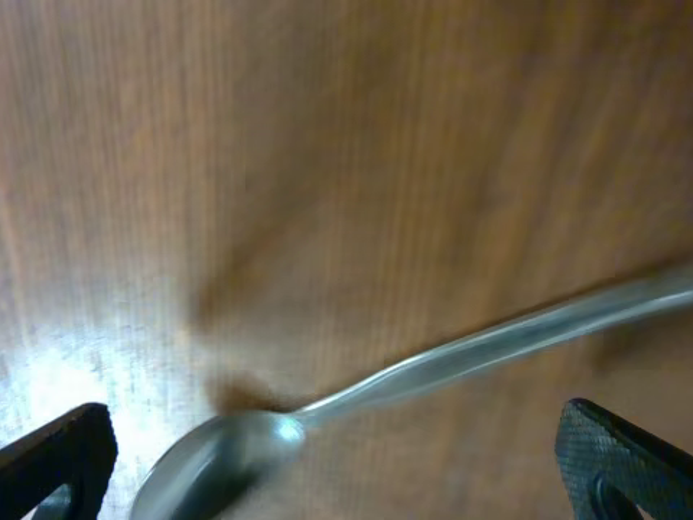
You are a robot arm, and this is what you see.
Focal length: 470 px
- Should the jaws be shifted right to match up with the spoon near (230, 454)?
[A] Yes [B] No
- B
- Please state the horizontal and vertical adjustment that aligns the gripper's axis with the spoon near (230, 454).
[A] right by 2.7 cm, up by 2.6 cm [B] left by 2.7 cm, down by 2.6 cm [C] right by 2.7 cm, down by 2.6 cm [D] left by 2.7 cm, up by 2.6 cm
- B
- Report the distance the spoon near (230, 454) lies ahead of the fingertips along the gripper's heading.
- 1.6 cm.
